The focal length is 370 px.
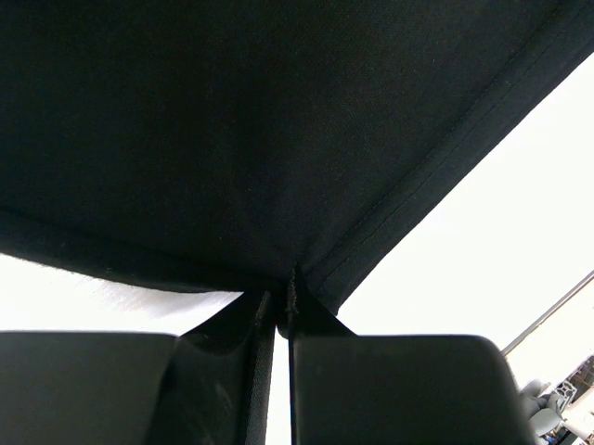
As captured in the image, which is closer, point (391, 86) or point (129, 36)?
point (129, 36)

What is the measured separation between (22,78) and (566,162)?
280mm

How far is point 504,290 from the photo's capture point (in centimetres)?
30.2

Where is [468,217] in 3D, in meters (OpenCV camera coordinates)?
(0.097, -0.005, 0.206)

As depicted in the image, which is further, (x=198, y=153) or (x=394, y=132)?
(x=394, y=132)

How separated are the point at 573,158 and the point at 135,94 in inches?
10.29

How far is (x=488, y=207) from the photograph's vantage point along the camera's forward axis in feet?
0.70

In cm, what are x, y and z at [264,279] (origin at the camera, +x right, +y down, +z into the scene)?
(-1.1, 1.8, 12.0)

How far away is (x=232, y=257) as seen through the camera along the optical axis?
13.2 centimetres

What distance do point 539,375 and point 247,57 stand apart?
27.37 inches

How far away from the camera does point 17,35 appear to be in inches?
2.94

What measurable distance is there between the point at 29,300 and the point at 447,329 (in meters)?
0.27

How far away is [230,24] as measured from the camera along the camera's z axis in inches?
3.64

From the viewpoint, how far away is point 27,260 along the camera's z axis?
9.5cm

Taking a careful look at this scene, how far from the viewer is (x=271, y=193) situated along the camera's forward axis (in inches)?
5.04

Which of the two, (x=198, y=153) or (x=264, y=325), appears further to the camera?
(x=198, y=153)

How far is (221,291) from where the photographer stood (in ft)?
0.47

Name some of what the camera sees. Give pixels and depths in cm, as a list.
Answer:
- clothing (240, 129): 11.1 cm
